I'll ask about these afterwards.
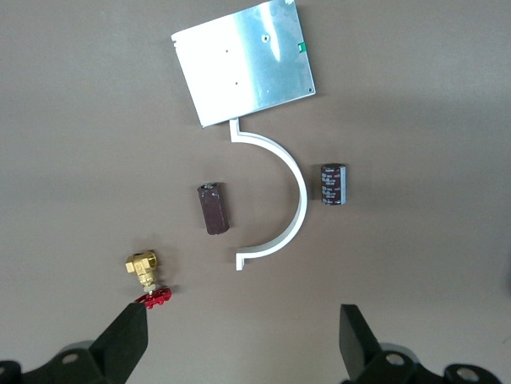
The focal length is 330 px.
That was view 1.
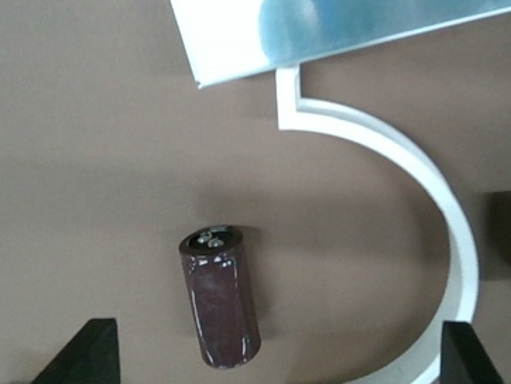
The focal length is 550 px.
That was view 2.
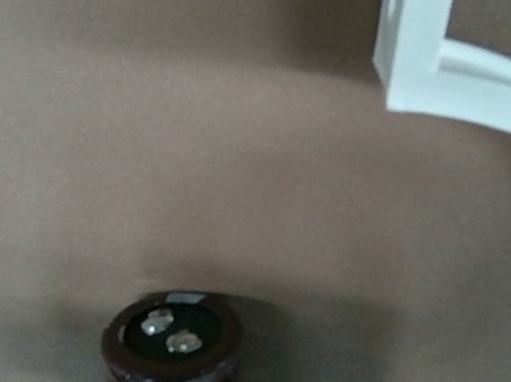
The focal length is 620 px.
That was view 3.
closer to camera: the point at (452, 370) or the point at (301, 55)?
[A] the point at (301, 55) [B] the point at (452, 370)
A

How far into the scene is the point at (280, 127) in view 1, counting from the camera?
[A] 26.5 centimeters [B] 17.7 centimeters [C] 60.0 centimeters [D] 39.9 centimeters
D

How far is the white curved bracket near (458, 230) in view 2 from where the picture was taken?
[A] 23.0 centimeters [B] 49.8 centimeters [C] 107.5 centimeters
A

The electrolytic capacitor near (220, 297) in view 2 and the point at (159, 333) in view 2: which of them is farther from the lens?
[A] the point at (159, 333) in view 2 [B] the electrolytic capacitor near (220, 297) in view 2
A

